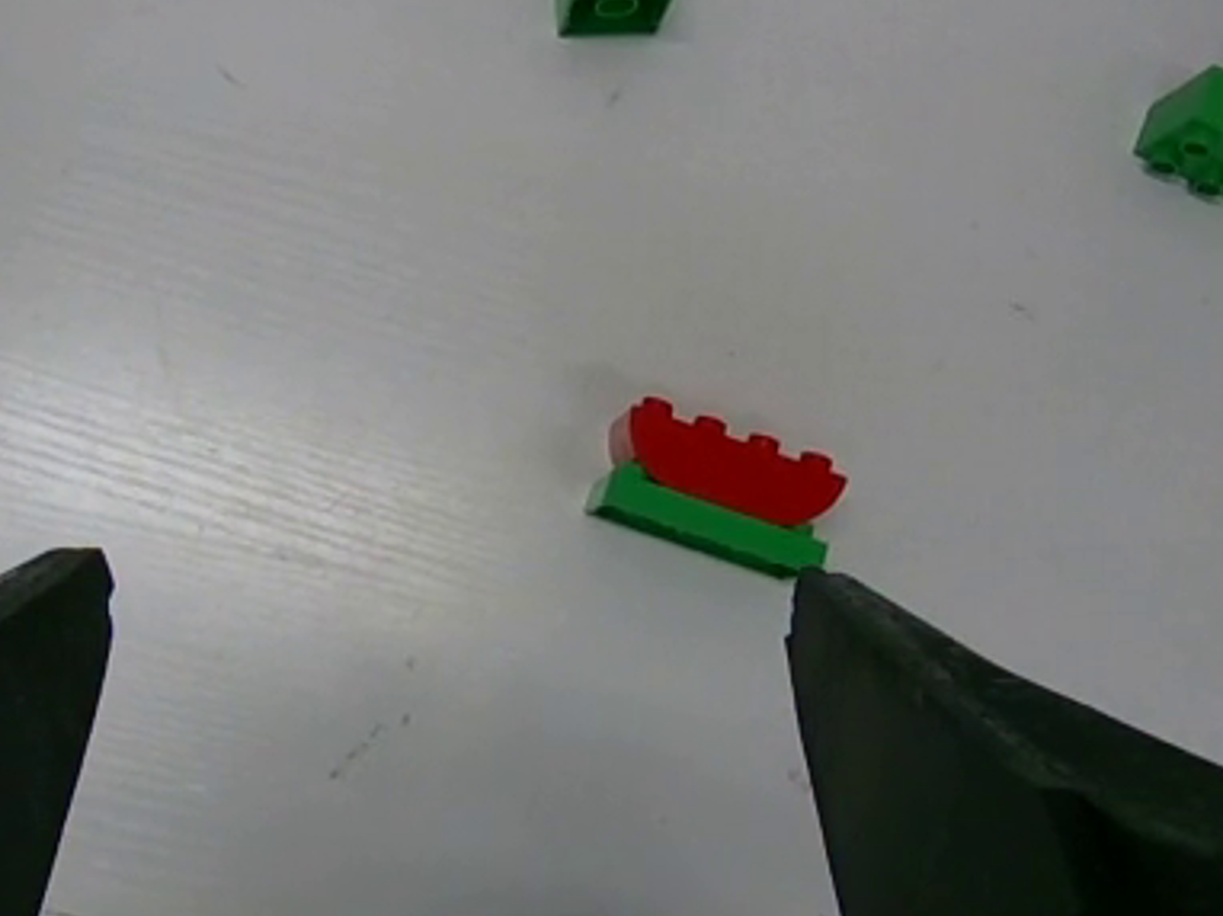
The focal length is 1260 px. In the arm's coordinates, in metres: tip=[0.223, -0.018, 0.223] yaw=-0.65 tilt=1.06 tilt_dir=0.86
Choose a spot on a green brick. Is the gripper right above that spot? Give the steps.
Green brick: pixel (632, 498)
Spot straight below the gripper: (392, 636)
Gap right in the picture ~ 0.062 m
Gap up in the picture ~ 0.037 m
Picture right, in the arm's axes = (cos(yaw), sin(yaw)) = (cos(-0.65), sin(-0.65)) = (0.796, -0.605)
Picture up, in the arm's axes = (-sin(yaw), cos(yaw)) = (0.605, 0.796)
Move = gap right * picture right + gap up * picture up = 0.062 * (0.796, -0.605) + 0.037 * (0.605, 0.796) = (0.072, -0.008) m
Target = tip + move = (0.223, -0.018) + (0.072, -0.008) = (0.295, -0.026) m
Distance to move = sqrt(0.072**2 + (-0.008)**2) = 0.072 m
Lined up (within 0.02 m)? 0.072 >= 0.02, so no
